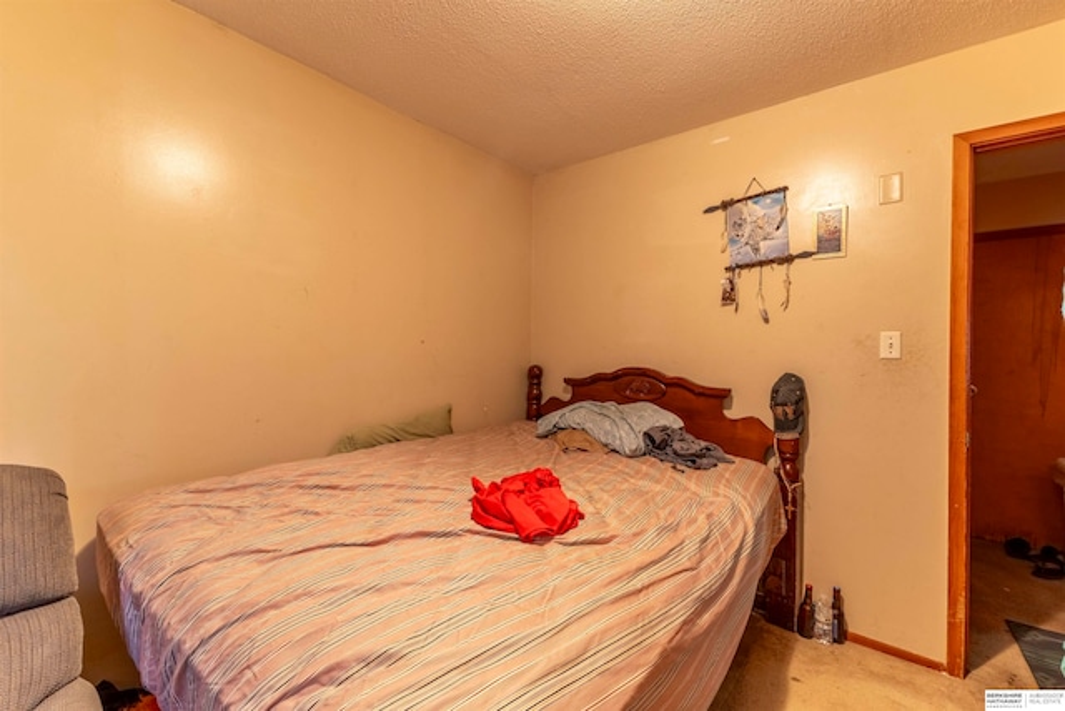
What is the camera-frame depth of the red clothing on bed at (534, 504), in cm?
131.0
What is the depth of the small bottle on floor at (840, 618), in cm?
199.0
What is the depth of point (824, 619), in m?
2.016
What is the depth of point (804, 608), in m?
2.025
